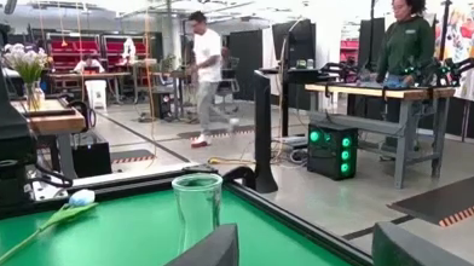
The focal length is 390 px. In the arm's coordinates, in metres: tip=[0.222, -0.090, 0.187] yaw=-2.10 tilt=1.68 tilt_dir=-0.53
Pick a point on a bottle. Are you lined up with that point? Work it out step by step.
Bottle: at (197, 206)
Spot straight below the gripper: below the image
Offset right in the image ≈ -0.072 m
Offset up in the image ≈ 0.227 m
Image right, in the arm's axes = (cos(yaw), sin(yaw)) = (cos(-2.10), sin(-2.10)) = (-0.505, -0.863)
Image up, in the arm's axes = (-sin(yaw), cos(yaw)) = (0.863, -0.505)
Move = offset right × image right + offset up × image up = -0.072 × (-0.505, -0.863) + 0.227 × (0.863, -0.505) = (0.232, -0.052) m
Goal = tip + move = (0.222, -0.090) + (0.232, -0.052) = (0.454, -0.142) m
Length of the move = √(0.232² + (-0.052)²) = 0.238 m
Lined up (within 0.02 m)? 0.238 ≥ 0.02, so no
